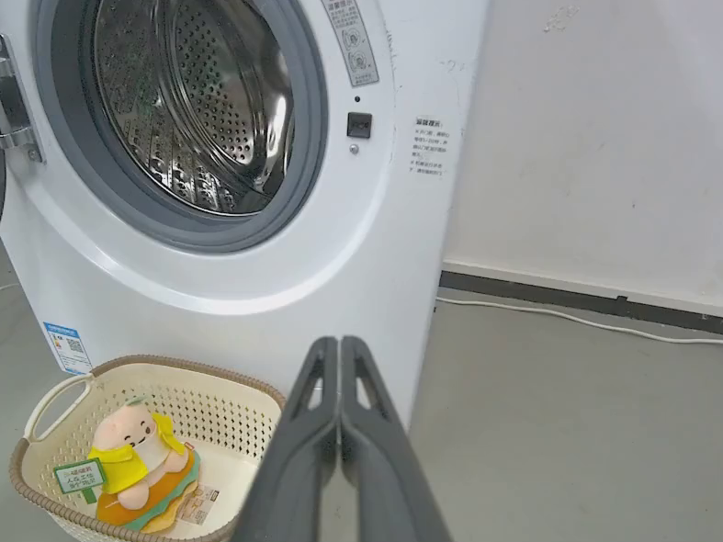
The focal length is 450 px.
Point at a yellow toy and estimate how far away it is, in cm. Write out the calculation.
Pixel: (149, 462)
Edge pixels: (93, 442), (184, 497)
Span in the image = √((184 − 93)² + (497 − 442)²) = 106 px
Real span ≈ 13.6 cm
Depth = focal length × real span / span in the image = 450 × 13.6 / 106 = 57.7 cm
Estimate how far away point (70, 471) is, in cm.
51.0
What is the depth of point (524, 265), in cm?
99.3
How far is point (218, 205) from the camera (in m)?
0.576
